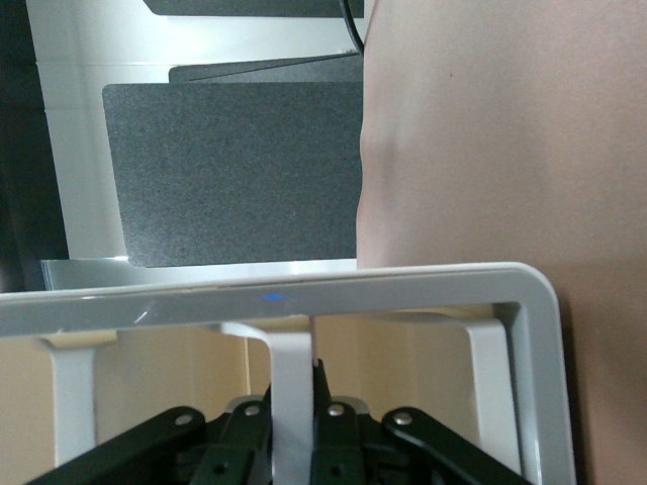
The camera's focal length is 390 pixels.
What's the range from the camera to the spot at pixel (x=440, y=243) in metres?

0.241

What's the depth to the spot at pixel (x=218, y=295) in metres?

0.113

Give me the range from the camera to the spot at pixel (x=399, y=356). In metres, please.

0.193

Can you tell how far the spot at pixel (x=411, y=340) is from the camera in metres?

0.182

The spot at pixel (x=440, y=243) and the spot at pixel (x=399, y=356): distance in metres?

0.081

Depth reading at the spot at pixel (x=23, y=315) in metres?

0.110

